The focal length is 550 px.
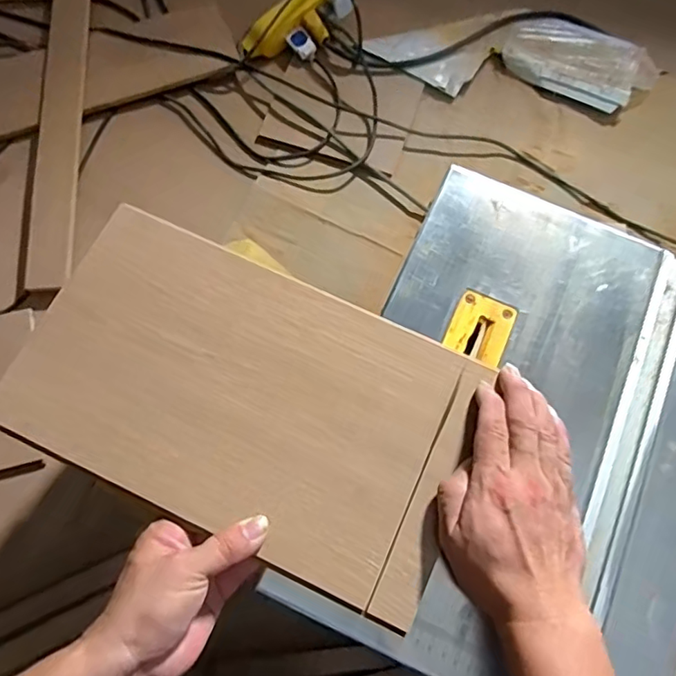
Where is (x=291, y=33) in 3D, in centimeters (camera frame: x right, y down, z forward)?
(-7.4, -48.7, 87.3)

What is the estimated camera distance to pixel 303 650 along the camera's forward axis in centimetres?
62.6

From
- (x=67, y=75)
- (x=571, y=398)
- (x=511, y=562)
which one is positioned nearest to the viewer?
(x=511, y=562)

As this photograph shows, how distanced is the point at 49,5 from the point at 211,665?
1022 millimetres

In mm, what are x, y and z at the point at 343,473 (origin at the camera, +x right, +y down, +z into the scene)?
(5, 103, 423)

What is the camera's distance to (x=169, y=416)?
0.431m

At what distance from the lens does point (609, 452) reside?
437 millimetres

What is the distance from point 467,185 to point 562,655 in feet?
1.227

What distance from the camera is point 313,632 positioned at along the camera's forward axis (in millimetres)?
632

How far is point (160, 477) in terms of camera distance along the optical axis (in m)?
0.419

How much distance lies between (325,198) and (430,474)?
52.1 centimetres

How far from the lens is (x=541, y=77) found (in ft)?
2.861

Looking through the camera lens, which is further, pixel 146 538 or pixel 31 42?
pixel 31 42

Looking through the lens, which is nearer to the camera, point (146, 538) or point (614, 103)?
point (146, 538)

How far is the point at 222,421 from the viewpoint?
0.431m

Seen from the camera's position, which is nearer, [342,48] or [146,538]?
[146,538]

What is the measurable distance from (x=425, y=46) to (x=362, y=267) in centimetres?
40.6

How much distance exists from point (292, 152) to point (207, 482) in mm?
583

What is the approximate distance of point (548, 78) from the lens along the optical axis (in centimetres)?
87.0

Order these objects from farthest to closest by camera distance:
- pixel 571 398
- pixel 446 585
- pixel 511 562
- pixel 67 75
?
pixel 67 75 > pixel 571 398 > pixel 446 585 > pixel 511 562

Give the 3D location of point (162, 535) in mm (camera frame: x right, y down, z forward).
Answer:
(-126, 141, 402)

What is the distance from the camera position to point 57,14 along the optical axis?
0.882m

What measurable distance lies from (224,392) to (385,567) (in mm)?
177
